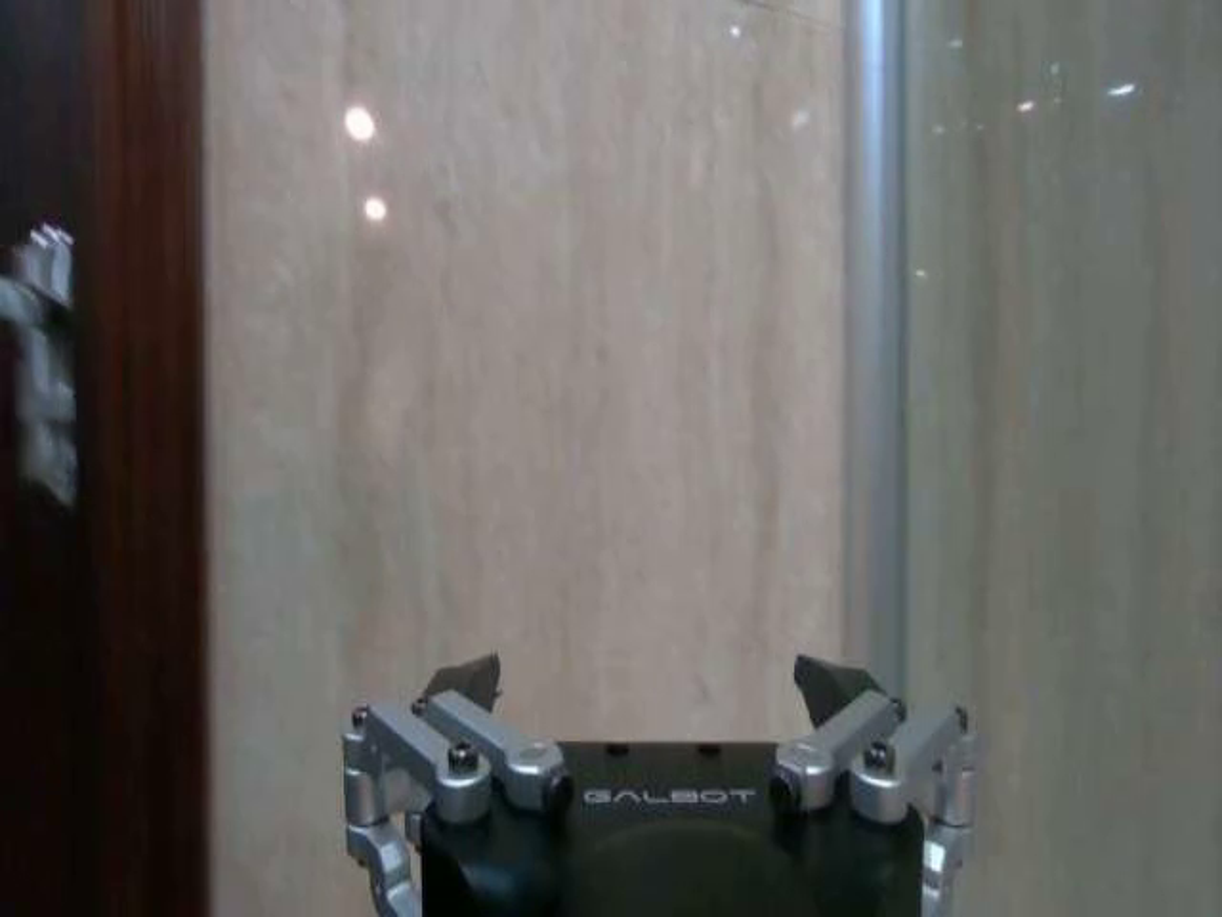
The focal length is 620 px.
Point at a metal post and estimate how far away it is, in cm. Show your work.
Position in the image: (873, 325)
Edges: (846, 347), (905, 347)
Size in pixels = 905 - 846 = 59 px
Physical size ≈ 4.9 cm
Distance from the camera = focal length × physical size / size in pixels = 620 × 4.9 / 59 = 51.5 cm
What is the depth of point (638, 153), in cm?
51.2
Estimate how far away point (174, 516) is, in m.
0.39
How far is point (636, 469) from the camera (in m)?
0.51
